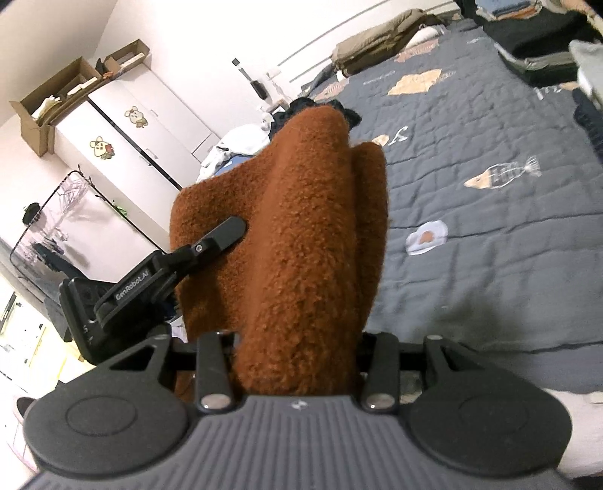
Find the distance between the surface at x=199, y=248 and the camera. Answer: 0.183 meters
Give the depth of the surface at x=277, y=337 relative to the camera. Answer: 0.079 meters
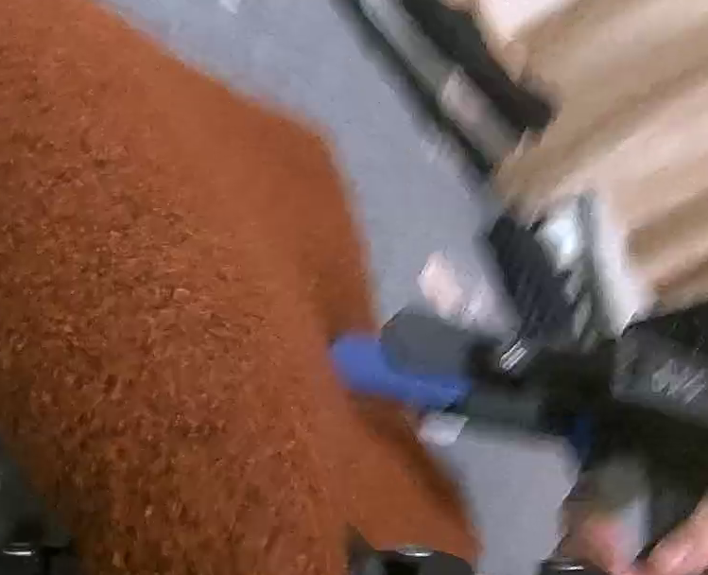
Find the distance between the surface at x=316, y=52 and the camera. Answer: 0.652 meters
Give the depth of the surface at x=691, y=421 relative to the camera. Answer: 0.221 meters
